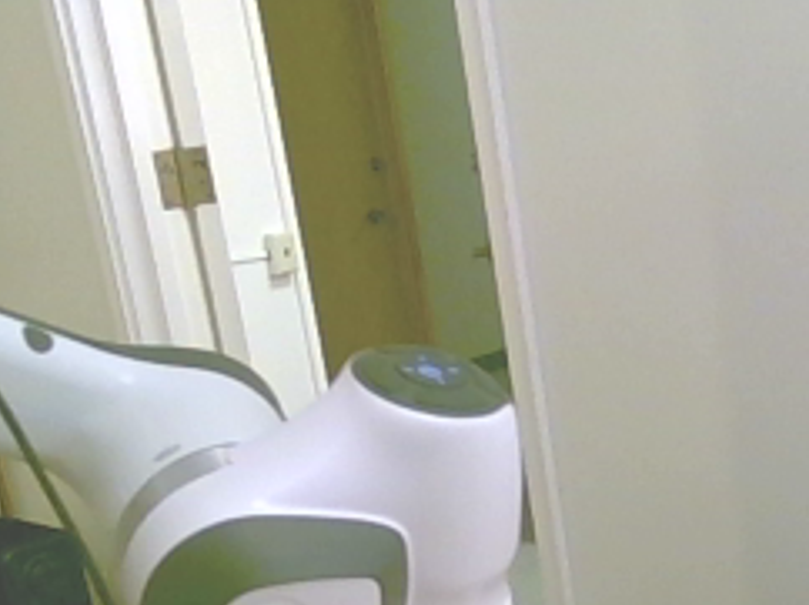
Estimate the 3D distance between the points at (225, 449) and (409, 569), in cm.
9.1
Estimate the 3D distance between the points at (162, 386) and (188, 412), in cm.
2.6
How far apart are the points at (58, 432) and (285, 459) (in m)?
0.12
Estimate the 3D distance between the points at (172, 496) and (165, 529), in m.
0.02
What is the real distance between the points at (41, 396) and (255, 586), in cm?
14.0
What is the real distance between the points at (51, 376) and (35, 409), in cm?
1.7
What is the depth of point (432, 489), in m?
0.55
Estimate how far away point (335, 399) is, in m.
0.55
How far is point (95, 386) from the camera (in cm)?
57.5
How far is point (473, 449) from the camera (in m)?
0.55
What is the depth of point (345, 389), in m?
0.55
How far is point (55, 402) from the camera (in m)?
0.56
